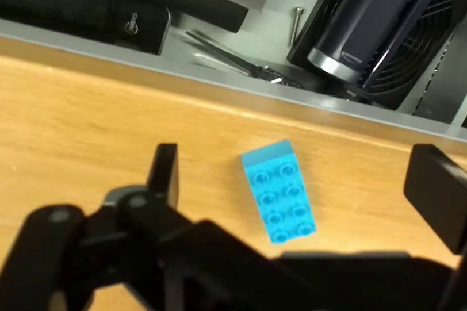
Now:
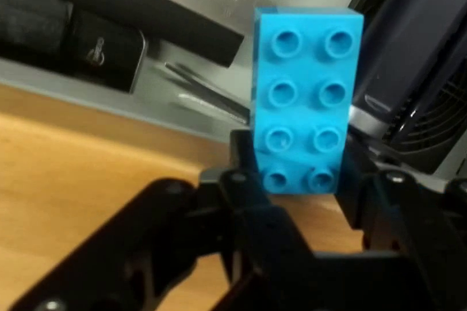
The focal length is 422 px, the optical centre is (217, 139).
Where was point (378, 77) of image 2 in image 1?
[351, 37]
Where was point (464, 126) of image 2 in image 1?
[421, 71]
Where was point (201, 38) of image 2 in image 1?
[215, 11]
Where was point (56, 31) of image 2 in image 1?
[102, 11]
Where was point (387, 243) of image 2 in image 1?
on the gripper
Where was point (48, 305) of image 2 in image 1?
on the gripper
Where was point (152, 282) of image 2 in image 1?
on the gripper
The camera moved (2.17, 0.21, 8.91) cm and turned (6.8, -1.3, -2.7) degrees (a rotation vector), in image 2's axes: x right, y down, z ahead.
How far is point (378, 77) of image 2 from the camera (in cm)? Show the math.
Same point in image 1: (351, 37)
Lens distortion: small
Without the rotation = (351, 37) rotated by (-6.8, 1.3, 2.7) degrees = (362, 95)
Shift in y = 95 - 77 = 18 px
Pixels from centre = 95 - 139 = -44 px
Depth = (focal length * move down - pixels from centre * move ahead) / shift = (422 * 0.21 - (-44) * 8.91) / 18 = (88.62 - (-392.04)) / 18 = 480.66 / 18 = 26.7 cm
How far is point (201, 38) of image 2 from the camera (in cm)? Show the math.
Same point in image 1: (215, 11)
Lens distortion: small
Without the rotation = (215, 11) rotated by (-6.8, 1.3, 2.7) degrees = (229, 64)
Shift in x = 229 - 201 = 28 px
Pixels from centre = 229 - 217 = 12 px
Depth = (focal length * move right - pixels from centre * move ahead) / shift = (422 * 2.17 - 12 * 8.91) / 28 = (915.74 - 106.92) / 28 = 808.82 / 28 = 28.9 cm
